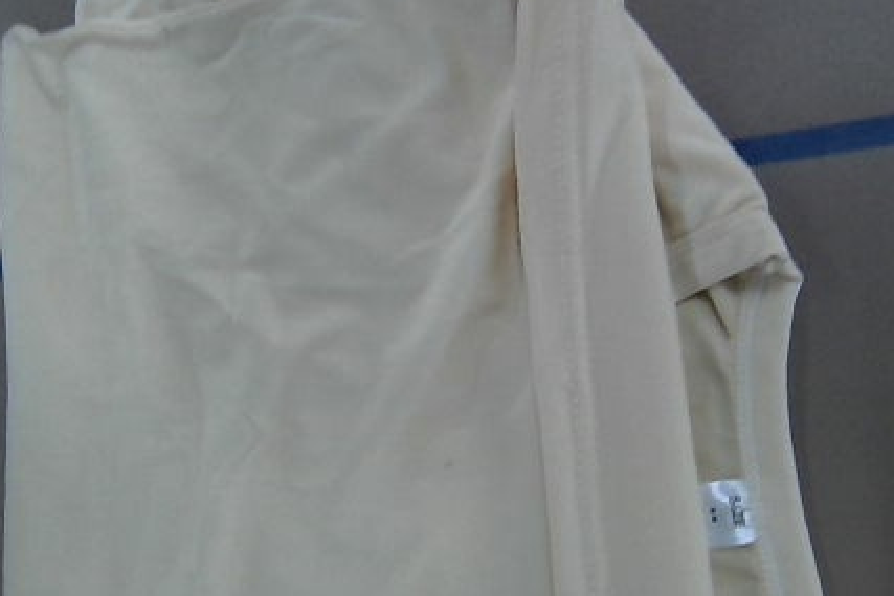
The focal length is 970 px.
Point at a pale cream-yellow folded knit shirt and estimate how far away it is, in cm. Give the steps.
Pixel: (313, 477)
Endpoints: (9, 357), (788, 345)
Size in the image = sqrt((788 - 9)^2 + (357 - 345)^2) = 779 px
Real size: about 27.8 cm
Depth = focal length * real size / size in the image = 970 * 27.8 / 779 = 34.6 cm
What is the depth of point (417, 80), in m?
0.332
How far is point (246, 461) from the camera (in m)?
0.335
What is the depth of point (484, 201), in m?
0.321
